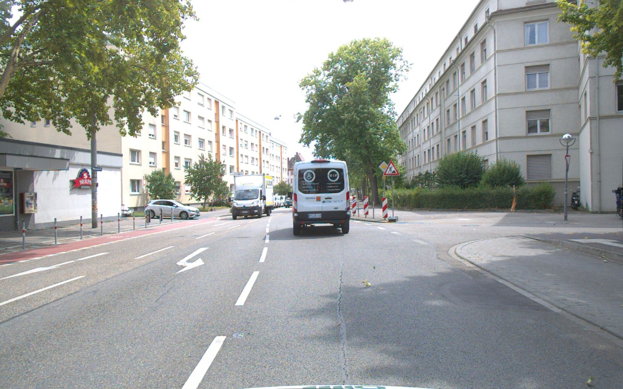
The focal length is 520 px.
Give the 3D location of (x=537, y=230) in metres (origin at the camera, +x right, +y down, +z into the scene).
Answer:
(7.46, 1.26, 17.65)

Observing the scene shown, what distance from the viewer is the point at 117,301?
294 inches

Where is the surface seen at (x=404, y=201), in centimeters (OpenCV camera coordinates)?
(676, 77, 4044)

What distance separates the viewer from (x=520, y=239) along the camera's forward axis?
1481 centimetres

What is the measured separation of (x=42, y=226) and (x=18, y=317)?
24.3m

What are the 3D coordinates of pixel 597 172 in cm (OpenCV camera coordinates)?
(1473, -92, 2750)

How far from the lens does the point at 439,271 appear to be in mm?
9899

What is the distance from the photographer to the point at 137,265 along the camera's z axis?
11.6m

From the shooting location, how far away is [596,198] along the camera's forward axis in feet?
90.3

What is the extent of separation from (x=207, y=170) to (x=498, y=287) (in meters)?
53.5

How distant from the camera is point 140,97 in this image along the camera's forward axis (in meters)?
29.2

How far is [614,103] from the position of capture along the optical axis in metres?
27.2

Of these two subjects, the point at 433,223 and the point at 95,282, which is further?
the point at 433,223

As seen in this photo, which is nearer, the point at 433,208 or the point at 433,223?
the point at 433,223

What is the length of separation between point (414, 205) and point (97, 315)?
32842mm

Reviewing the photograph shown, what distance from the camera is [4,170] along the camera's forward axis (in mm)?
25539

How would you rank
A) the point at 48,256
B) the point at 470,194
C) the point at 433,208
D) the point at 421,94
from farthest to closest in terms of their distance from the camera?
the point at 421,94, the point at 433,208, the point at 470,194, the point at 48,256

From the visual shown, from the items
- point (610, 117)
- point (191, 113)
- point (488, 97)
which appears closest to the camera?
point (610, 117)

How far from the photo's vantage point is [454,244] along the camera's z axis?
14.3 metres

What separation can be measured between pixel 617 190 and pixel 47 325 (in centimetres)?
2481

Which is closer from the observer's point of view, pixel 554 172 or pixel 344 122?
pixel 554 172

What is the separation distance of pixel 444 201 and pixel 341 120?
2246 cm

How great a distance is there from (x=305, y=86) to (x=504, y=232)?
1528 inches
